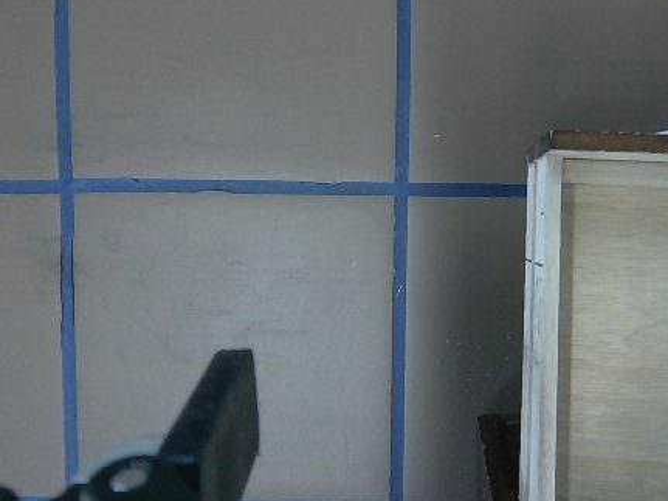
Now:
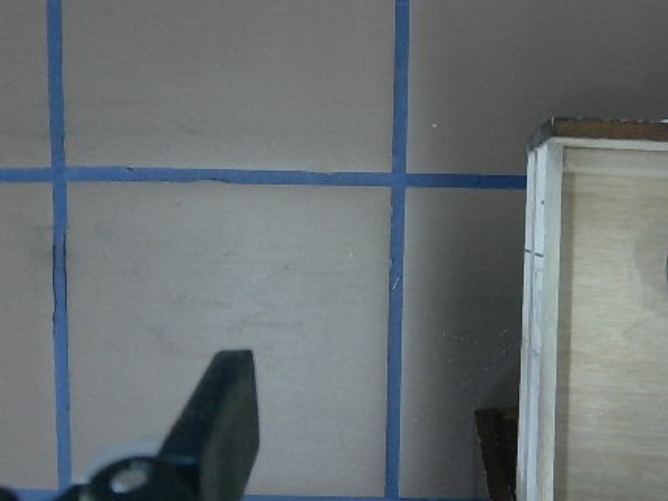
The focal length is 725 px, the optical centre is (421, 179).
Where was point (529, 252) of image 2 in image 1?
[529, 261]
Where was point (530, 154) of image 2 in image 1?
[530, 165]
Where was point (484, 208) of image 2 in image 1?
[486, 217]
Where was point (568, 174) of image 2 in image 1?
[567, 184]
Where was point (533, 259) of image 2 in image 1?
[534, 269]
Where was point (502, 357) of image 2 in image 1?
[505, 364]
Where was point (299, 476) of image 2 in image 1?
[304, 483]
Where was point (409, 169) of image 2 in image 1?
[412, 179]
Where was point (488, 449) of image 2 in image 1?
[491, 455]
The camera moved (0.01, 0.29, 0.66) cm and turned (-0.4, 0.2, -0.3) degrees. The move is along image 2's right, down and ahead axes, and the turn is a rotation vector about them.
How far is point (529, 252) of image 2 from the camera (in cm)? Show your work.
Same point in image 1: (529, 261)
Lens distortion: small
With the camera's turn undone = (529, 261) rotated by (0.4, -0.2, 0.3) degrees = (526, 256)
Parallax in y = 256 - 252 = 4 px, too small to triangulate
Estimated depth ≈ 39.4 cm
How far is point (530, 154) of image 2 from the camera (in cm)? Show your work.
Same point in image 1: (530, 165)
Lens distortion: small
With the camera's turn undone = (530, 165) rotated by (0.4, -0.2, 0.3) degrees = (528, 161)
Parallax in y = 161 - 154 = 7 px, too small to triangulate
Estimated depth ≈ 40.2 cm
